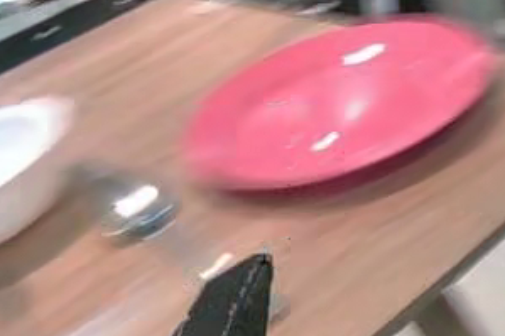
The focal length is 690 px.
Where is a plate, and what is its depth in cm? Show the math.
Location: (336, 97)
Opposite edges: (184, 154), (494, 51)
Size in the image = sqrt((494 - 184)^2 + (154 - 51)^2) = 327 px
Physical size ≈ 20.8 cm
Distance = focal length * physical size / size in the image = 690 * 20.8 / 327 = 43.9 cm
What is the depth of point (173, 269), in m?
0.373
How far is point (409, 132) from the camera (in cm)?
39.9
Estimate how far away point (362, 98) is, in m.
0.463
